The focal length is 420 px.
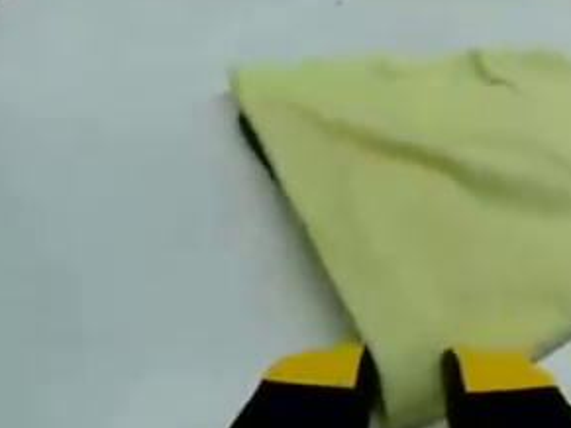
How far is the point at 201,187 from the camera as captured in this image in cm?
19.4

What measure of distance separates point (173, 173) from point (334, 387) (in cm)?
13.8

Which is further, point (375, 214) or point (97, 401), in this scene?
point (375, 214)

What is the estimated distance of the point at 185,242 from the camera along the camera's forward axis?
0.17 metres

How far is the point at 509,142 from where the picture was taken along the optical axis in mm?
200

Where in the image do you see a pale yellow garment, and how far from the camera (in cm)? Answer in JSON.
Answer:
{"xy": [475, 187], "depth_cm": 17.7}

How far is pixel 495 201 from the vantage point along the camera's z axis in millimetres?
171

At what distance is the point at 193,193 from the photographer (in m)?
0.19

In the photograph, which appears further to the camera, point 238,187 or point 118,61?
point 118,61

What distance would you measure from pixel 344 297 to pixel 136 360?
0.08 meters

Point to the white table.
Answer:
(24, 246)

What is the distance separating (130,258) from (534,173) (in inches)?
7.42

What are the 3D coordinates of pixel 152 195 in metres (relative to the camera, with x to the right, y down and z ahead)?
(-0.063, -0.007, 0.189)

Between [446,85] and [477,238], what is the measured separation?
0.428 feet

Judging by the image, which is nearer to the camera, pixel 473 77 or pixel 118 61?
pixel 473 77

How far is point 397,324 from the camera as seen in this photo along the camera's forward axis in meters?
0.13

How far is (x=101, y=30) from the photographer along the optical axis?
344 millimetres

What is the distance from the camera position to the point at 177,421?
0.12 meters

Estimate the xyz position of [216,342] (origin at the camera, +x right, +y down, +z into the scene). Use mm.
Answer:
(-25, 44, 138)
